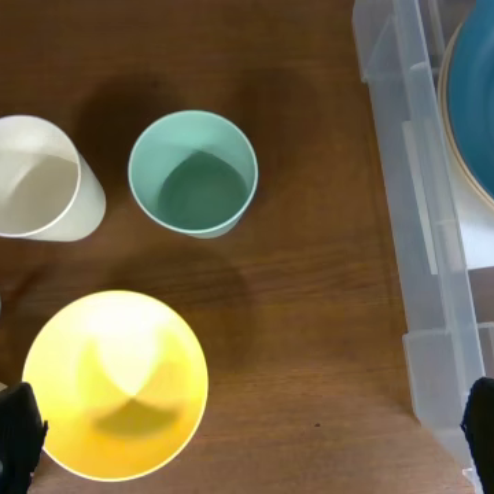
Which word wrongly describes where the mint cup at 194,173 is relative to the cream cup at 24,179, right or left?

left

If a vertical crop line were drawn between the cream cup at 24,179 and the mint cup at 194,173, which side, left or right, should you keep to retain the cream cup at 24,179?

left

